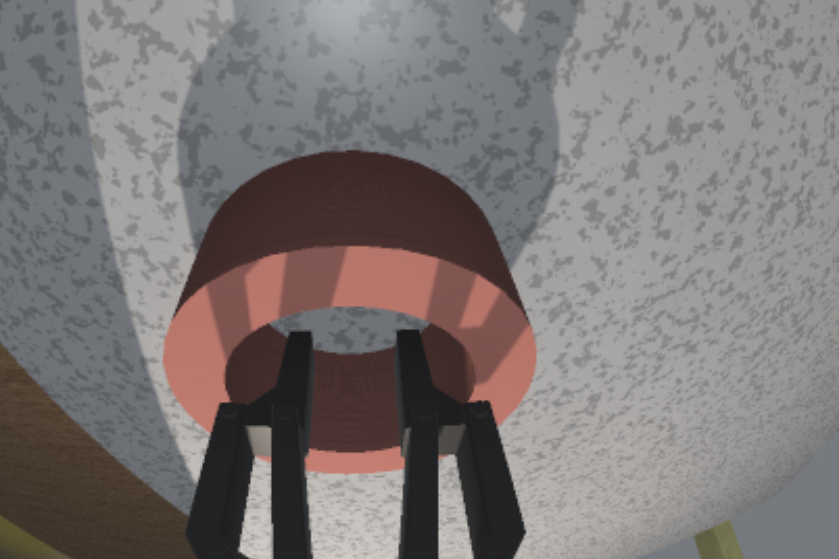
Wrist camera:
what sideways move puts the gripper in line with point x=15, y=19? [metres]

0.107 m to the left

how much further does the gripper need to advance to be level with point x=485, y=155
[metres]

0.030 m

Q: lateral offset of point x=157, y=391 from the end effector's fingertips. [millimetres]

99 mm to the left

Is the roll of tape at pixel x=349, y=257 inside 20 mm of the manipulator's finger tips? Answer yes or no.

no

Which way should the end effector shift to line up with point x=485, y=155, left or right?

right

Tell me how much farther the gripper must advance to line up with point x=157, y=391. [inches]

1.2 in

